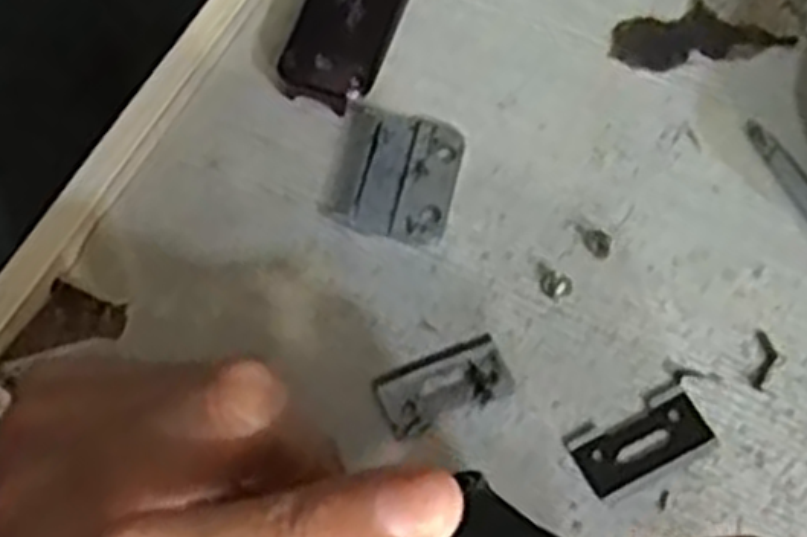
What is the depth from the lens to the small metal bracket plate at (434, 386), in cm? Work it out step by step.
Edge pixels: (381, 413), (503, 358)
Actual size parallel to the image plane ≈ 4.1 cm
Apparent size = √((503 - 381)² + (413 - 358)²) = 134 px
Focal length ≈ 1110 px
Distance = focal length · actual size / apparent size = 1110 · 4.1 / 134 = 34.0 cm
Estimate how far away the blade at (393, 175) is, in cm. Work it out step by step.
Edge pixels: (408, 115), (379, 236)
Actual size parallel to the image plane ≈ 4.3 cm
Apparent size = √((408 - 379)² + (236 - 115)²) = 124 px
Distance = focal length · actual size / apparent size = 1110 · 4.3 / 124 = 38.5 cm
